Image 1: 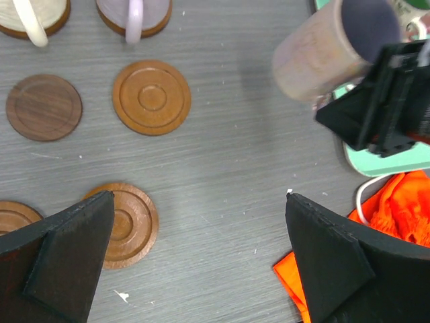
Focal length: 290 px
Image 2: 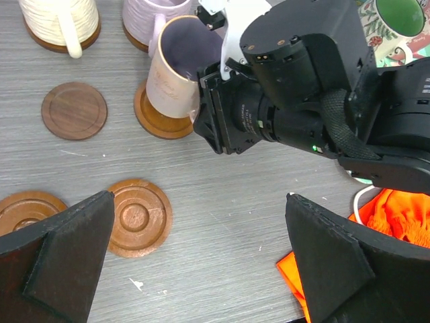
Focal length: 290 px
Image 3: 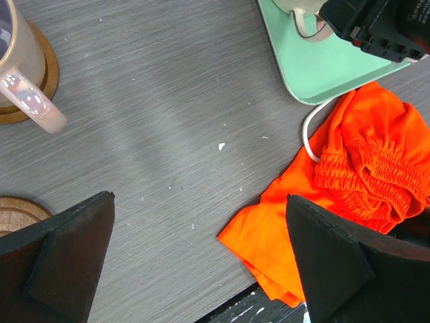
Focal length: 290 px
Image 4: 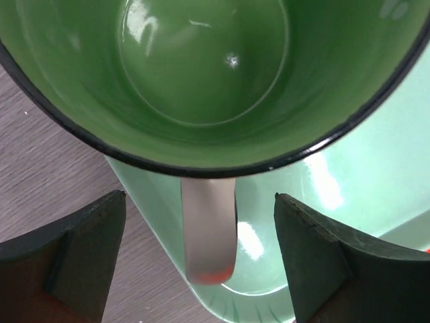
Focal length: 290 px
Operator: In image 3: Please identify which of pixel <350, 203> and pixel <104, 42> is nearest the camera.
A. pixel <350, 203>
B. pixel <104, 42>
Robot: B. pixel <104, 42>
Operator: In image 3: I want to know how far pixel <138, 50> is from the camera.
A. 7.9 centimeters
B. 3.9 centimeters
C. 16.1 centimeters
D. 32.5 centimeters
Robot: D. 32.5 centimeters
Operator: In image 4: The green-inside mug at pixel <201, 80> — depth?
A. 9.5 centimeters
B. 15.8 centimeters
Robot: B. 15.8 centimeters
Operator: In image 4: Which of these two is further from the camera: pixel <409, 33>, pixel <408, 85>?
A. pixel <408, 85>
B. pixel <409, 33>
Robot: A. pixel <408, 85>
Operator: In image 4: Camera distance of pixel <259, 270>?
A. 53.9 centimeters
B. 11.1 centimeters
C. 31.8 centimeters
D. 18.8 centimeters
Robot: D. 18.8 centimeters
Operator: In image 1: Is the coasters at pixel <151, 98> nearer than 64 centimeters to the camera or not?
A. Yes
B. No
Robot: A. Yes
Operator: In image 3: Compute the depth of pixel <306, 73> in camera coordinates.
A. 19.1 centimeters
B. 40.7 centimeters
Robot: B. 40.7 centimeters
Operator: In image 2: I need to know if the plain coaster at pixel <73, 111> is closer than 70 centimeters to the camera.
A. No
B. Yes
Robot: B. Yes
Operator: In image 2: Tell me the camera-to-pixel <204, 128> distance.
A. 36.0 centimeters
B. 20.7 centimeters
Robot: A. 36.0 centimeters
